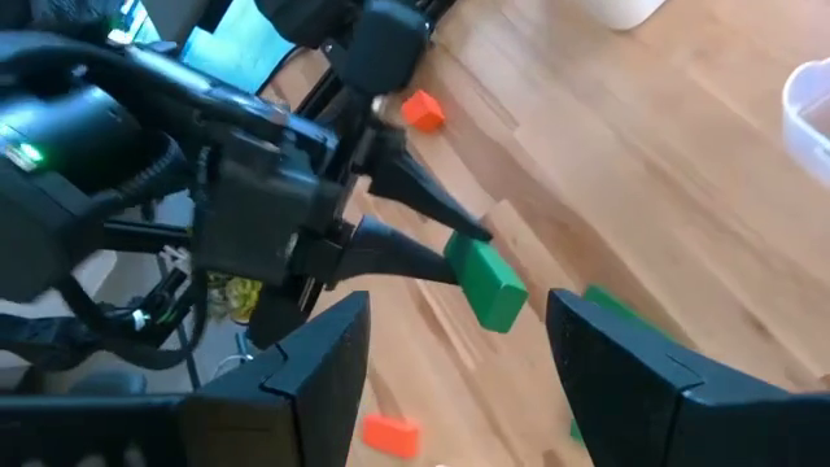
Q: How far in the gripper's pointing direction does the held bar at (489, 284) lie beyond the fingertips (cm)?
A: 6.3
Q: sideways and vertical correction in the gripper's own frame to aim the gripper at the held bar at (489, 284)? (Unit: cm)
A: 1.7 to the right; 2.6 down
